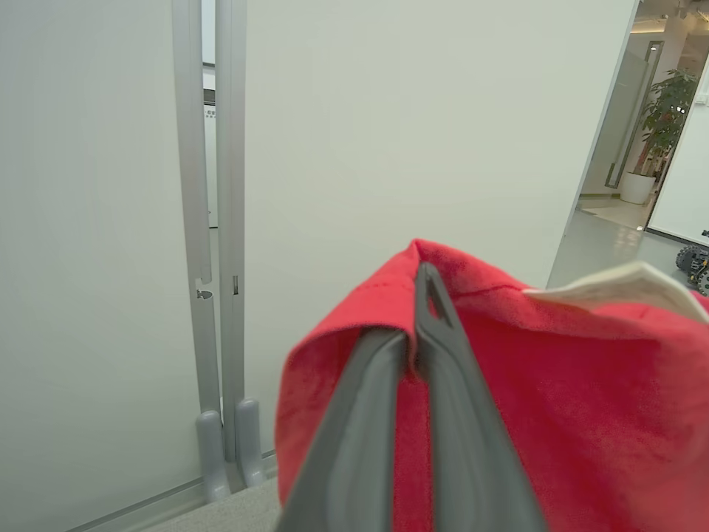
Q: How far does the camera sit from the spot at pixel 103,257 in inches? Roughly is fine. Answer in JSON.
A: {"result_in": 20}
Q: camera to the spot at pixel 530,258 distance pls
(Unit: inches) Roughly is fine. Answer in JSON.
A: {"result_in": 40}
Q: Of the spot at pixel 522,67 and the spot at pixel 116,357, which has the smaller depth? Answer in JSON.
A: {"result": "spot at pixel 116,357"}
